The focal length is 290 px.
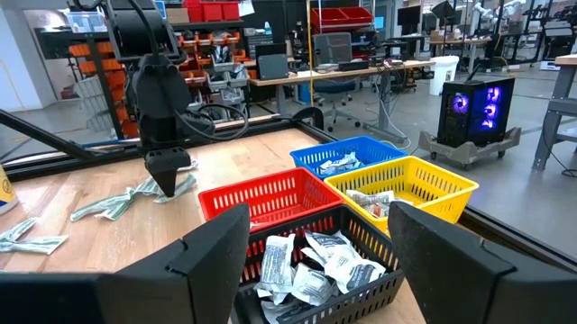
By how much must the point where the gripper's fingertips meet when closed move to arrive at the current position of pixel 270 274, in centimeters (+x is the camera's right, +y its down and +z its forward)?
(-2.8, 8.1, 15.6)

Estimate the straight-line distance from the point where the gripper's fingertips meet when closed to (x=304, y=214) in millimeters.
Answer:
206

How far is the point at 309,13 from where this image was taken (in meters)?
4.572

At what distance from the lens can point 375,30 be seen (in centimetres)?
488.4

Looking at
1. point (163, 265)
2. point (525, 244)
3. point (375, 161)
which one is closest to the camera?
point (163, 265)

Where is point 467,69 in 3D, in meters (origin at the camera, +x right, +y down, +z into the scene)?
(3.001, -1.605, 4.896)

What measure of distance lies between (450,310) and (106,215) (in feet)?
1.589

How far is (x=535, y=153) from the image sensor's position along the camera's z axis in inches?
84.53

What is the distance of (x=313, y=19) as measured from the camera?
4760 mm

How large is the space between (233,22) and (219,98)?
1.882 feet

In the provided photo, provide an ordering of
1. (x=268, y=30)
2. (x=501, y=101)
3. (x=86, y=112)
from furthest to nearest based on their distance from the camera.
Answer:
(x=268, y=30)
(x=86, y=112)
(x=501, y=101)

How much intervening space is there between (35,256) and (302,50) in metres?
4.829

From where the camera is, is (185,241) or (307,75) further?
(307,75)

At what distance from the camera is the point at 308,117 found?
820 mm

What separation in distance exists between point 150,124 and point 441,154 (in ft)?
7.884

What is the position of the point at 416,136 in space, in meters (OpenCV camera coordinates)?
(1.237, -0.278, 2.853)

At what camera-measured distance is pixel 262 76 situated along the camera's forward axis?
2360mm

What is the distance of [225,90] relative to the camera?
2288 millimetres

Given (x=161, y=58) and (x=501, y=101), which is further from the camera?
(x=501, y=101)

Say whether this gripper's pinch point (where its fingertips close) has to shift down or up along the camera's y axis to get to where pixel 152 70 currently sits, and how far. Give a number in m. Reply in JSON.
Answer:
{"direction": "up", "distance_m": 0.130}

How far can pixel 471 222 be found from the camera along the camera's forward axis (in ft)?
1.148

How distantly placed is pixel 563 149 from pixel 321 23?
3635mm

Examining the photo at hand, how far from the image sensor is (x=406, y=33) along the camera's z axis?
4743mm

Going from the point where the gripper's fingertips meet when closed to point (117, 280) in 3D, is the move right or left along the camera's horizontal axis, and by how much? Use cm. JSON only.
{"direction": "left", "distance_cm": 3.3}

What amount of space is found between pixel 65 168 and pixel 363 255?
666mm

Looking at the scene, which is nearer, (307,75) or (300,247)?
(300,247)

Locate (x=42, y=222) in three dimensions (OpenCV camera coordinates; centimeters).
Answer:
(-37.7, 8.9, 44.4)
